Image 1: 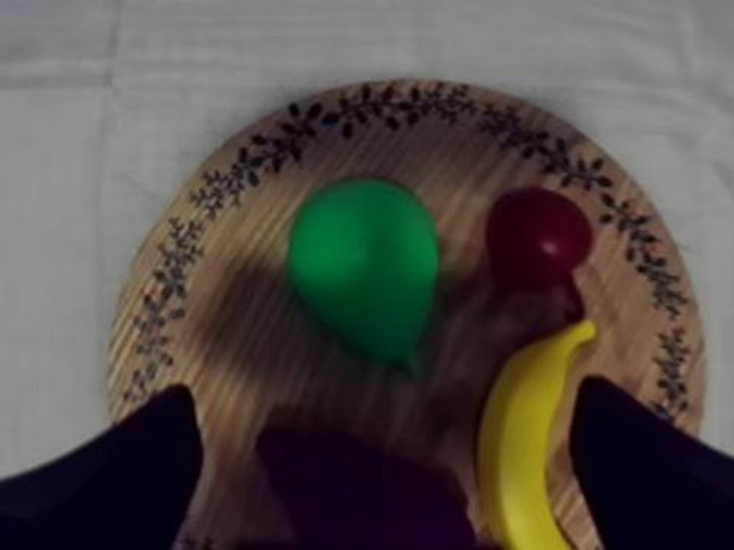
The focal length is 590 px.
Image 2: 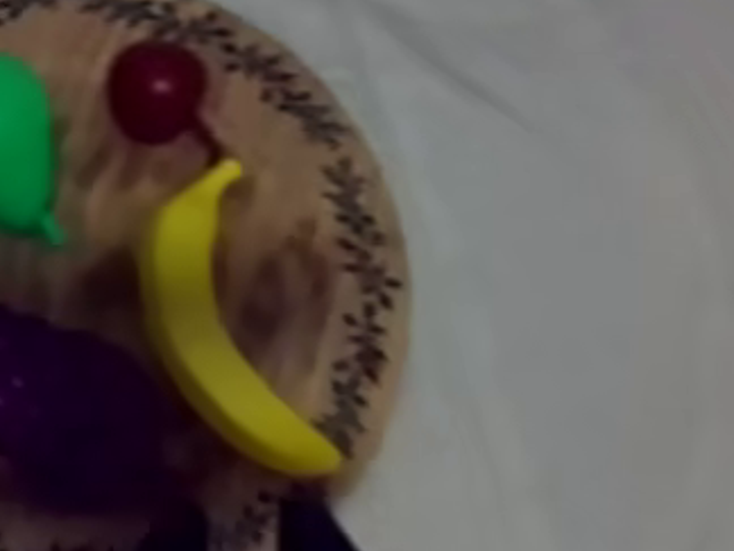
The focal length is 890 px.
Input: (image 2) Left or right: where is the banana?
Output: Left.
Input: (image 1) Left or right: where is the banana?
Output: Right.
